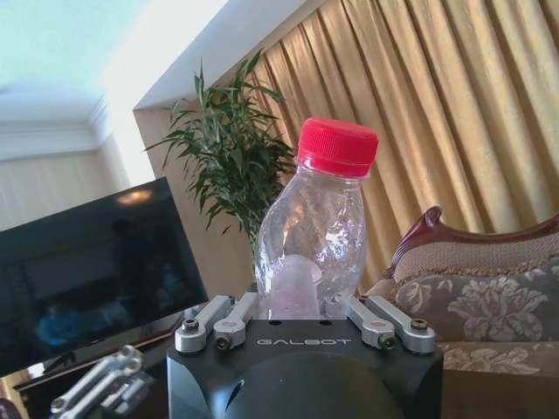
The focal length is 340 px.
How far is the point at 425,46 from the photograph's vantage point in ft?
6.34

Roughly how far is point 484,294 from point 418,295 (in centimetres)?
23.6

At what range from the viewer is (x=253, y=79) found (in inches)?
107.64

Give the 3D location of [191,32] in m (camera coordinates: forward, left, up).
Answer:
(2.003, 0.496, 1.058)

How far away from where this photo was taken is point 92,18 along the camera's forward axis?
1928mm

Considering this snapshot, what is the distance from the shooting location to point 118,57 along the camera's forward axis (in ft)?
7.70

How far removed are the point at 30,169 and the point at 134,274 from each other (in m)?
1.46

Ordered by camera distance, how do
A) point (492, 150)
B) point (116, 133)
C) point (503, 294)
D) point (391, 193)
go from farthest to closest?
point (116, 133) > point (391, 193) > point (492, 150) > point (503, 294)

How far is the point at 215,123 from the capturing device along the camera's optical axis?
2145 mm

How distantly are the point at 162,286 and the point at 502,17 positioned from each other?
2.51m

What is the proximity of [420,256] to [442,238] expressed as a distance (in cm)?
12.7

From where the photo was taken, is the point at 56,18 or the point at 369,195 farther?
the point at 369,195

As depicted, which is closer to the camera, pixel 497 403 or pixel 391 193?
pixel 497 403

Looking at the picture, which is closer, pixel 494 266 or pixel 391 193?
pixel 494 266

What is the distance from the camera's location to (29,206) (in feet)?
9.22

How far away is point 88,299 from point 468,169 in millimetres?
2510

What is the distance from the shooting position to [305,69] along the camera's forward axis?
8.090 ft

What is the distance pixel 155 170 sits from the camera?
2663 millimetres

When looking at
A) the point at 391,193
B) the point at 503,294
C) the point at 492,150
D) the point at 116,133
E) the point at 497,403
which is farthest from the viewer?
the point at 116,133

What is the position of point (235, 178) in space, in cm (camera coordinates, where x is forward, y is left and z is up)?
(207.8, 24.5, 20.2)

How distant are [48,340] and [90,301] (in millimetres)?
348

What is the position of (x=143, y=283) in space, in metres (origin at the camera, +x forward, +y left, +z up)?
(2.334, 0.906, -0.492)

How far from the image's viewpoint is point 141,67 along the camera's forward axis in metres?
2.39
